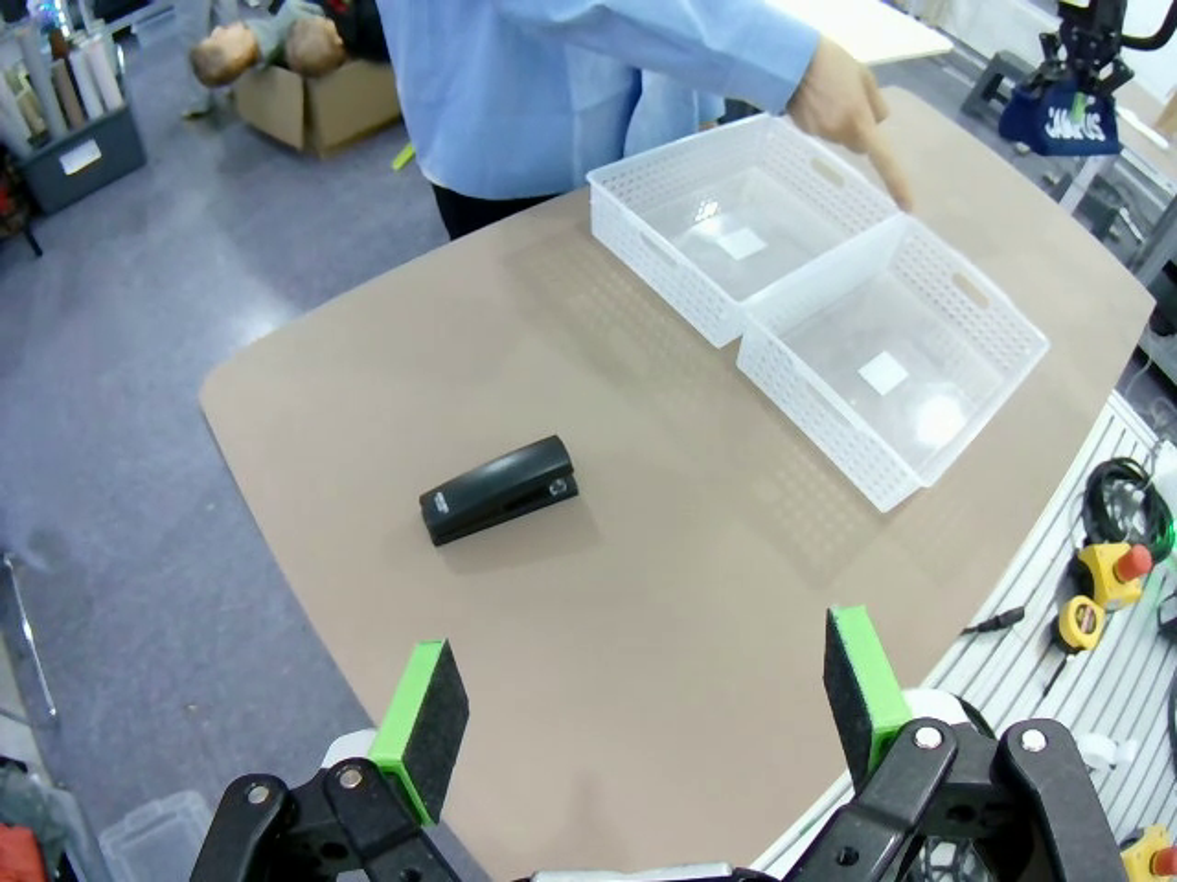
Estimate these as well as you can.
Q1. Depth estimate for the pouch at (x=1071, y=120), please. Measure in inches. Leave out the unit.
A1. 21.9

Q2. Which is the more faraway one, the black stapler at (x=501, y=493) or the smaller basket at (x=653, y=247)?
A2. smaller basket

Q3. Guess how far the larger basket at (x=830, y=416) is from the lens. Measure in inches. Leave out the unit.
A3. 20.8

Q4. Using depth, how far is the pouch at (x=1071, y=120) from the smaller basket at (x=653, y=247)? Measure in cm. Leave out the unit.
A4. 53.3

